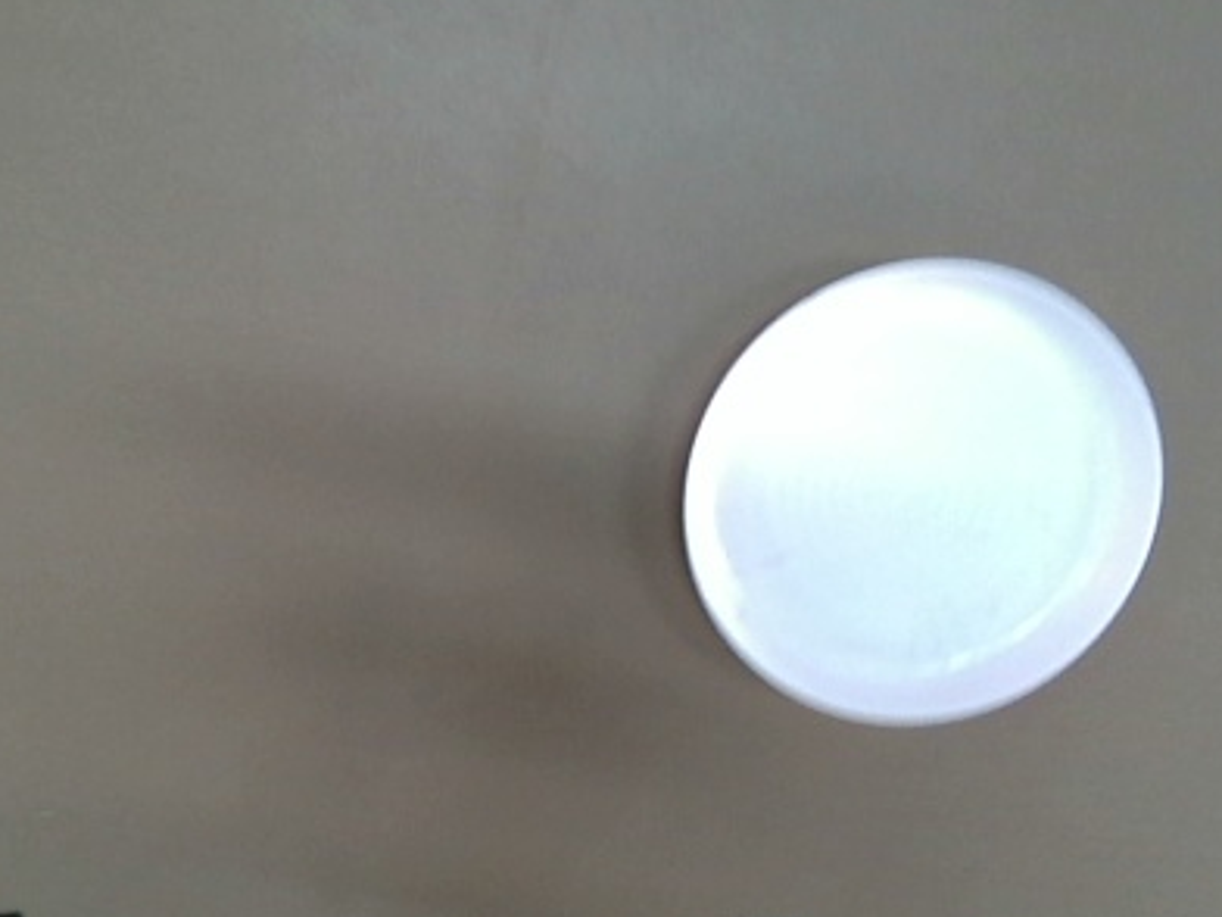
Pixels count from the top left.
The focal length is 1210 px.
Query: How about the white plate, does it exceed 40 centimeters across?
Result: No
